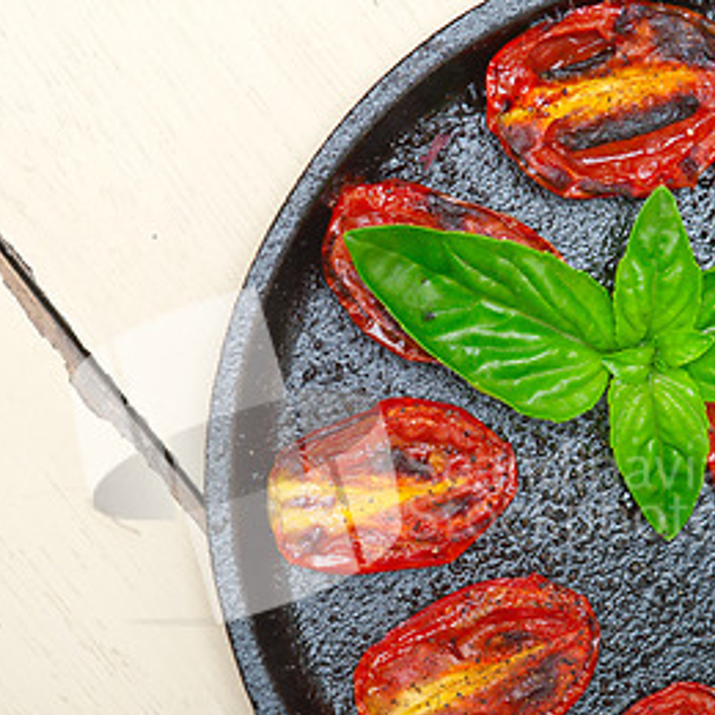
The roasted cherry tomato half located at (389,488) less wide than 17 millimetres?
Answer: no
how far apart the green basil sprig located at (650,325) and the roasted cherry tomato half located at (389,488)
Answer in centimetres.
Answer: About 5.2 centimetres.
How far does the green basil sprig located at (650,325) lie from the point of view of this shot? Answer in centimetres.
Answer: I'd estimate 31.0 centimetres.
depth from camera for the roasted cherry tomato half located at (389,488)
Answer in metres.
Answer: It's 0.320 metres away.
